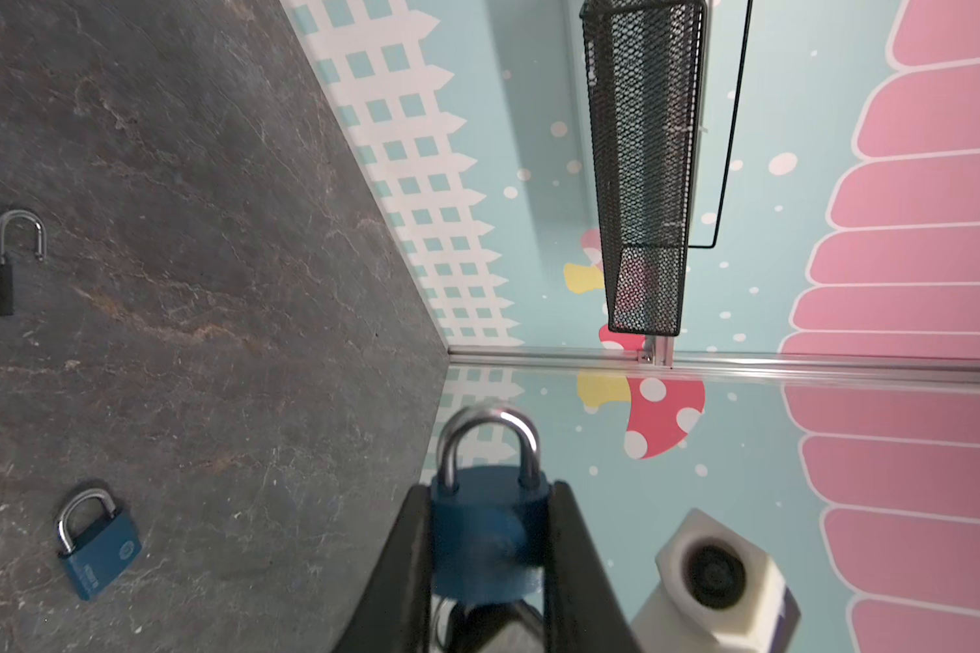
Question: If something is placed just left of the silver shackle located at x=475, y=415 in the picture, is it on the side of the silver shackle that faces the blue padlock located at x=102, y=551?
Answer: Yes.

Question: Would the blue padlock mostly fit inside a crop of the image's right half?
Answer: No.

Question: Starting at the camera, which would the arm touch after the shorter straight move, the blue padlock or the silver shackle?
Answer: The silver shackle.

Question: If the image were displayed upside down on a monitor, which of the silver shackle or the blue padlock would a viewer see further down the screen?
Answer: The silver shackle.

Question: To get the silver shackle sharp after focusing on the blue padlock, would the focus have to move closer in?
Answer: Yes.

